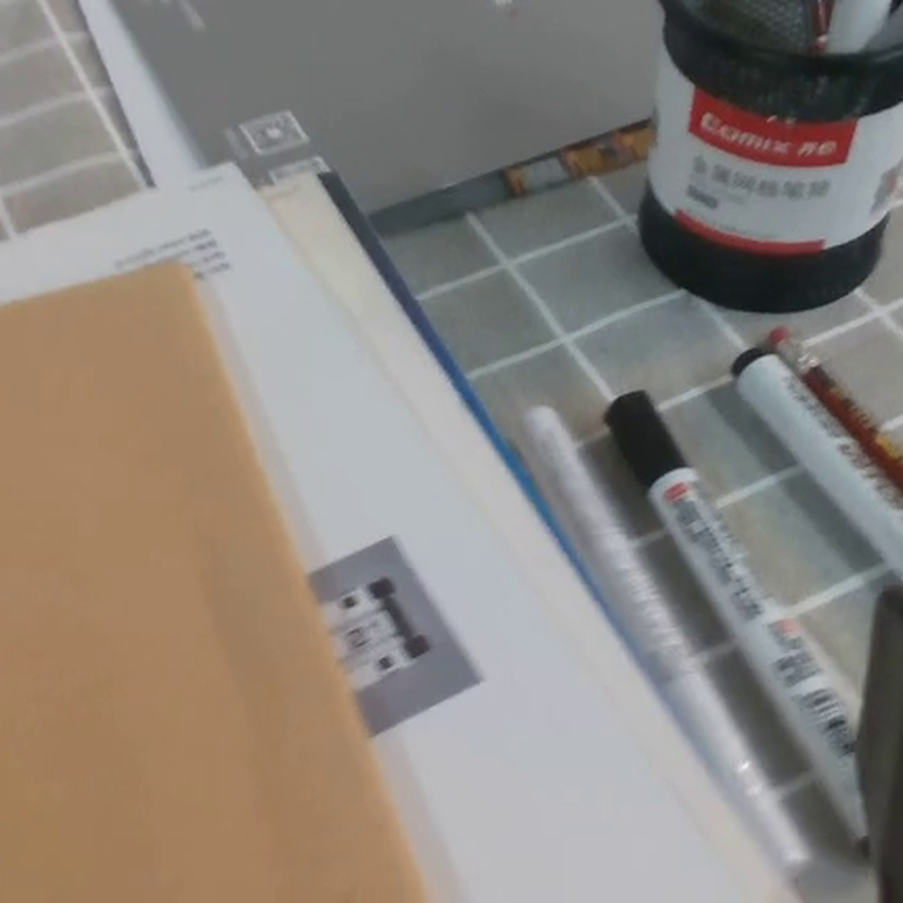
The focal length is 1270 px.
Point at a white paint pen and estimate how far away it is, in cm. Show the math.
Location: (769, 635)
Edge pixels: (727, 627), (771, 600)
Size in the image = √((771 - 727)² + (627 - 600)²) = 52 px
Physical size ≈ 1.4 cm
Depth = focal length × physical size / size in the image = 1270 × 1.4 / 52 = 34.2 cm
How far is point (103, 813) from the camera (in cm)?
25.3
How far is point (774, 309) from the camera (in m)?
0.413
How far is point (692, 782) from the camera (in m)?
0.277
